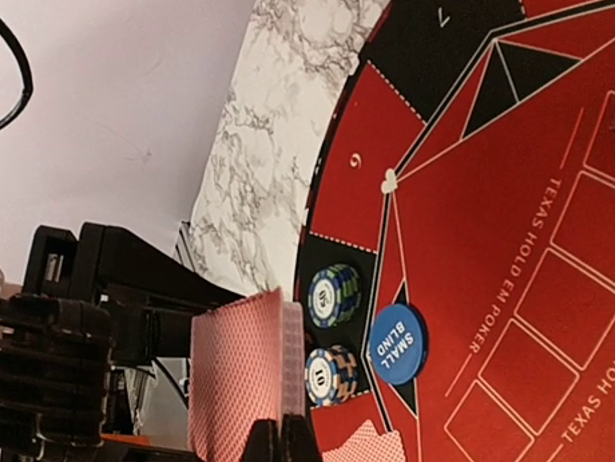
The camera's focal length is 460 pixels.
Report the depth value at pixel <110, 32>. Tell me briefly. From where the picture was taken, pixel <110, 32> is about 21.0 inches away.
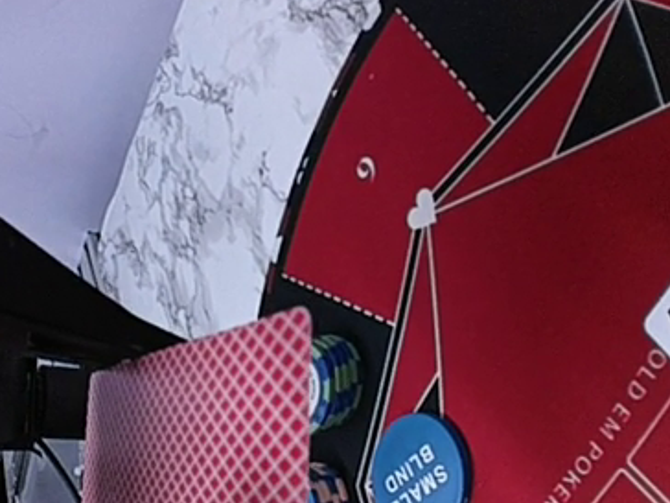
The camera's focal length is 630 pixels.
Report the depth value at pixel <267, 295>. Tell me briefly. From where the picture was taken, pixel <267, 295> is about 13.0 inches away.
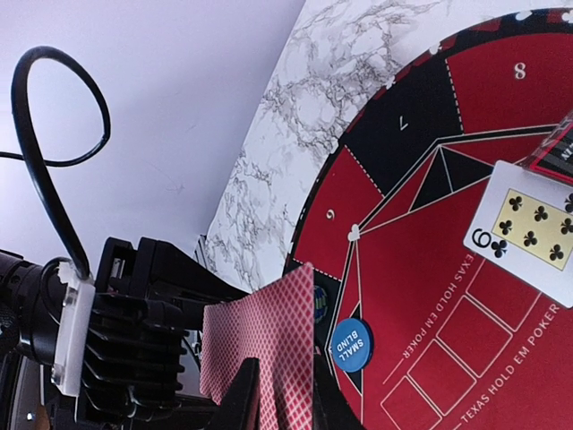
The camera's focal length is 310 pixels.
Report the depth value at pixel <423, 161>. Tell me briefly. From where the picture was taken, pixel <423, 161> is about 9.0 inches away.
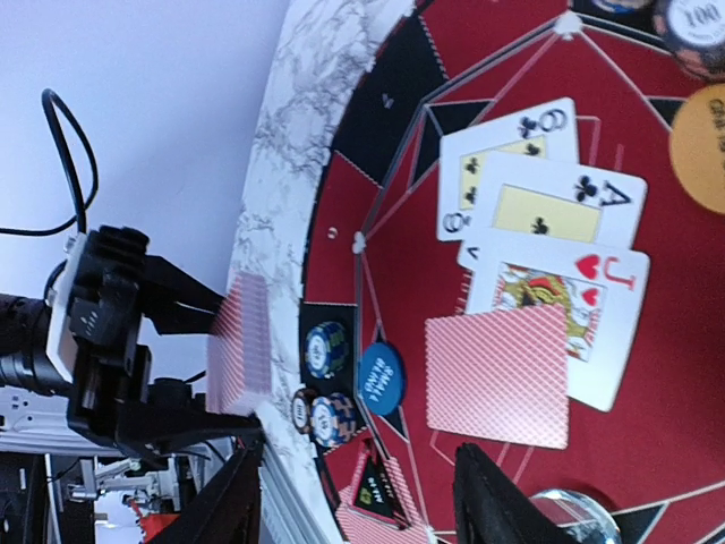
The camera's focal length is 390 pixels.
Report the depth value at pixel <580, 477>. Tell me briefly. From where the picture was taken, pixel <580, 477> is about 5.0 inches away.
